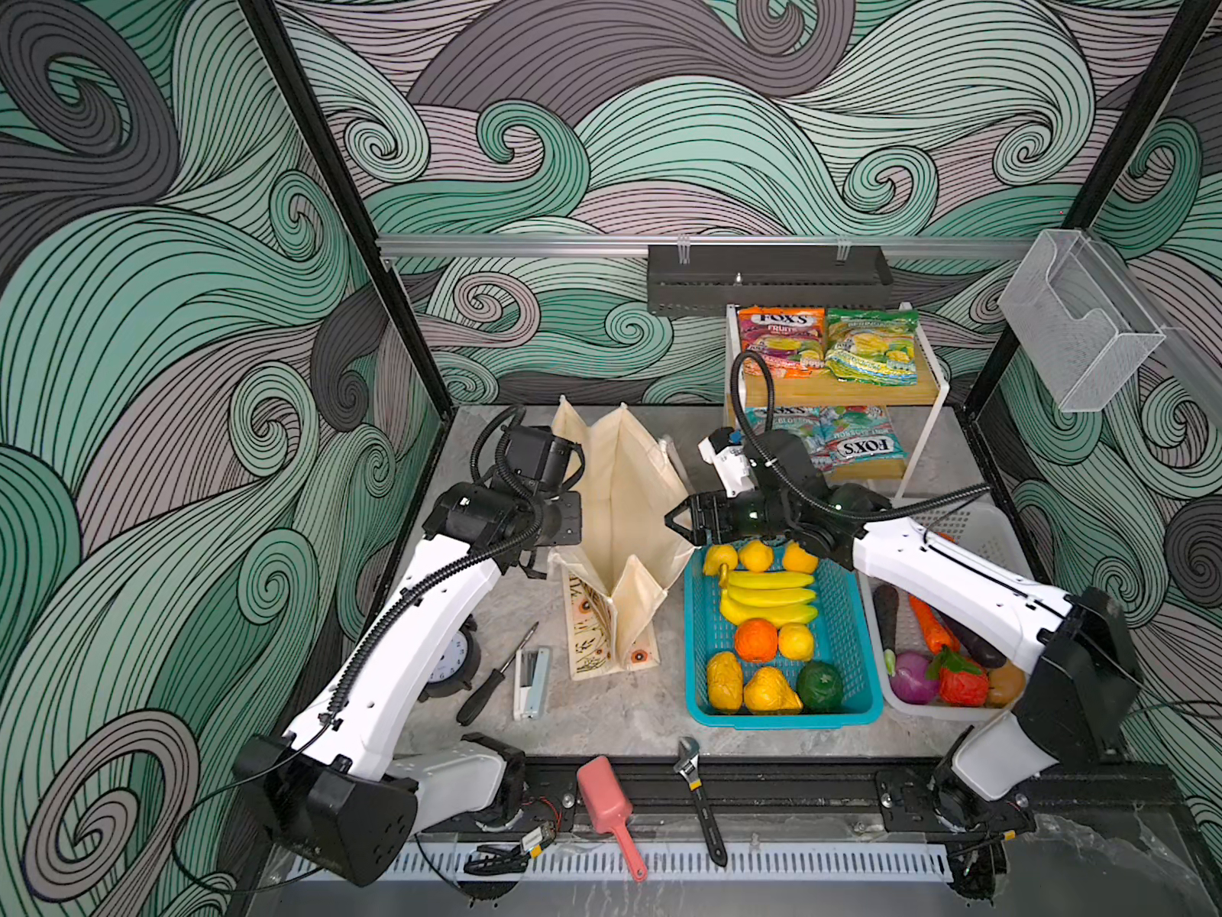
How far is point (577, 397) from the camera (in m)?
1.25
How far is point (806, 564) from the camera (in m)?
0.93
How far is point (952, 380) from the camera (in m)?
1.23
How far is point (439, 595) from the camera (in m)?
0.45
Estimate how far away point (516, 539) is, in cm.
48.6
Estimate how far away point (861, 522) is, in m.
0.56
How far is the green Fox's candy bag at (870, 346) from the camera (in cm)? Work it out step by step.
Opposite edges: (826, 346), (914, 346)
True size ≈ 12.1 cm
Size in pixels = 914 - 826 = 88 px
Focal length ≈ 560 px
Depth = focal length · true size / size in pixels = 560 · 12.1 / 88 = 77.0 cm
